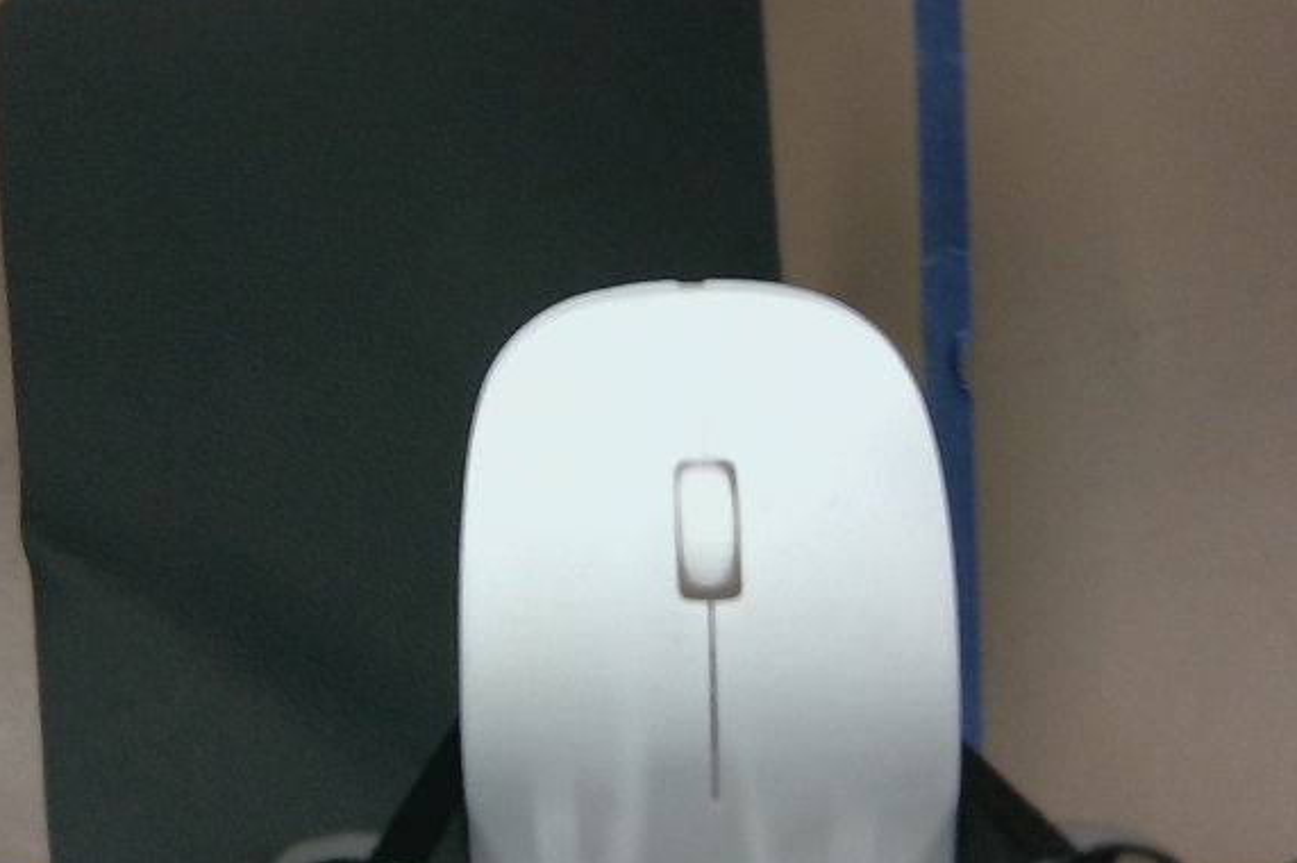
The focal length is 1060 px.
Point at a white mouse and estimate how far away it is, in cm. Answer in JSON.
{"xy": [709, 662], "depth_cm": 11.9}
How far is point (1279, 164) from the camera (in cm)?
21.3
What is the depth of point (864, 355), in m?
0.121
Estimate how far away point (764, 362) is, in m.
0.120
